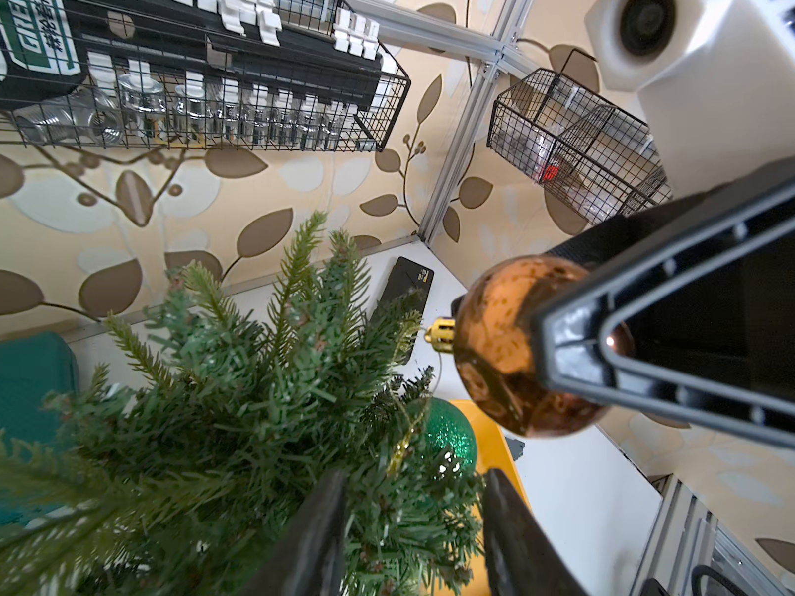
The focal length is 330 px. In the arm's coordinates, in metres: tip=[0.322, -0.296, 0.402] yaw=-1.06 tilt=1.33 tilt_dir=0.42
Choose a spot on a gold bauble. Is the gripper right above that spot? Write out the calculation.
Gold bauble: pixel (533, 410)
Spot straight below the gripper: (379, 529)
Gap right in the image ≈ 0.022 m
Gap up in the image ≈ 0.009 m
Image right, in the arm's axes = (cos(yaw), sin(yaw)) = (cos(-1.06), sin(-1.06)) = (0.489, -0.872)
Image up, in the arm's axes = (-sin(yaw), cos(yaw)) = (0.872, 0.489)
Move = gap right * image right + gap up * image up = 0.022 * (0.489, -0.872) + 0.009 * (0.872, 0.489) = (0.019, -0.015) m
Goal = tip + move = (0.322, -0.296) + (0.019, -0.015) = (0.341, -0.311) m
Length of the move = sqrt(0.019^2 + (-0.015)^2) = 0.024 m
Lined up (within 0.02 m)? 0.024 >= 0.02, so no
